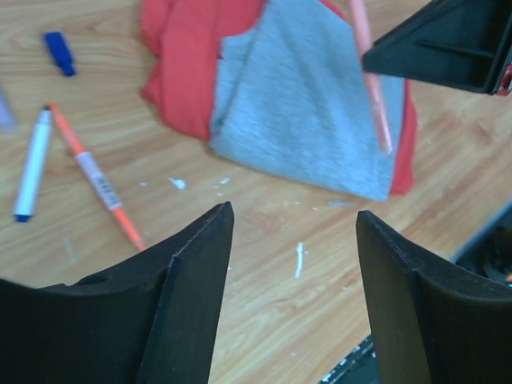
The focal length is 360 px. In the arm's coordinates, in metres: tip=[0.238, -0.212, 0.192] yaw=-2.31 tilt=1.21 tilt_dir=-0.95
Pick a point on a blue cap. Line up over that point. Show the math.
Blue cap: pixel (55, 40)
Going straight down, the gripper lands at: (192, 240)
Error right in the picture ≈ -0.123 m
Error up in the picture ≈ 0.142 m
Picture right, in the arm's axes = (cos(yaw), sin(yaw)) = (cos(-2.31), sin(-2.31)) = (-0.674, -0.739)
Picture up, in the arm's axes = (-sin(yaw), cos(yaw)) = (0.739, -0.674)
Move = error right × picture right + error up × picture up = -0.123 × (-0.674, -0.739) + 0.142 × (0.739, -0.674) = (0.188, -0.005) m
Goal = tip + move = (0.238, -0.212) + (0.188, -0.005) = (0.426, -0.217) m
Length of the move = √(0.188² + (-0.005)²) = 0.188 m
Already lined up (within 0.02 m)? 0.188 ≥ 0.02, so no
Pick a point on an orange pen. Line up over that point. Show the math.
Orange pen: pixel (85, 159)
Going straight down, the gripper lands at: (192, 240)
Error right in the picture ≈ -0.089 m
Error up in the picture ≈ 0.054 m
Picture right, in the arm's axes = (cos(yaw), sin(yaw)) = (cos(-2.31), sin(-2.31)) = (-0.674, -0.739)
Picture up, in the arm's axes = (-sin(yaw), cos(yaw)) = (0.739, -0.674)
Move = error right × picture right + error up × picture up = -0.089 × (-0.674, -0.739) + 0.054 × (0.739, -0.674) = (0.100, 0.029) m
Goal = tip + move = (0.238, -0.212) + (0.100, 0.029) = (0.338, -0.183) m
Length of the move = √(0.100² + 0.029²) = 0.104 m
Already lined up (within 0.02 m)? 0.104 ≥ 0.02, so no
